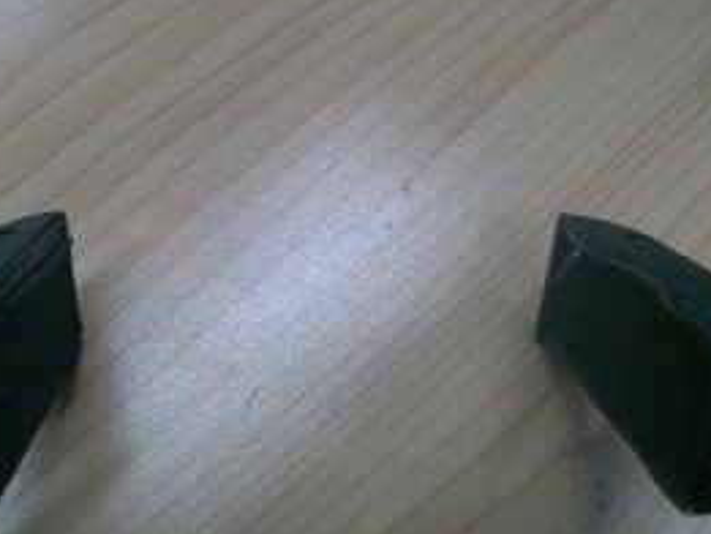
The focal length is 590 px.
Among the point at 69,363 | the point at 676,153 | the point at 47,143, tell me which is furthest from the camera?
the point at 676,153

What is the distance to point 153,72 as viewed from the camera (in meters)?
0.122

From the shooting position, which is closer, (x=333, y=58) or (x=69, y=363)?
(x=69, y=363)

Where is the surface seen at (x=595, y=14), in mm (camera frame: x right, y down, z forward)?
(55, -59, 145)

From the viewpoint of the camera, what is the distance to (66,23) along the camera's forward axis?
0.124 m

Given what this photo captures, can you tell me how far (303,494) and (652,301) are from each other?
5.7 cm

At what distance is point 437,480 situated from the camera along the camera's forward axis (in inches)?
3.83

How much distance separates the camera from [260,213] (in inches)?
4.40

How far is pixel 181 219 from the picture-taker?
0.109m

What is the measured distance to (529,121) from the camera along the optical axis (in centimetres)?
13.0

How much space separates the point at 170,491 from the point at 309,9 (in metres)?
0.106

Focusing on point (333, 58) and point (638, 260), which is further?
point (333, 58)

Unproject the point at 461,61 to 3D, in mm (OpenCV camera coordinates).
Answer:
(23, -45, 134)

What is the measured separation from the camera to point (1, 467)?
0.066m

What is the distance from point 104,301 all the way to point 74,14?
70 mm

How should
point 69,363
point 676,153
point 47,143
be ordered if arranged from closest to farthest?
point 69,363 → point 47,143 → point 676,153

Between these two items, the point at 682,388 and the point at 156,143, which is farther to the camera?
the point at 156,143

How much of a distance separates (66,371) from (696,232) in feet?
0.390

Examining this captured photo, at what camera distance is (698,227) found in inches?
4.90

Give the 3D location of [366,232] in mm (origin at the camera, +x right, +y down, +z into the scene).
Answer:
(2, -7, 113)

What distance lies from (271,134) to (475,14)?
5.8cm

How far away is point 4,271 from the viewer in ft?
0.223

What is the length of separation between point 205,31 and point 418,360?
0.085m
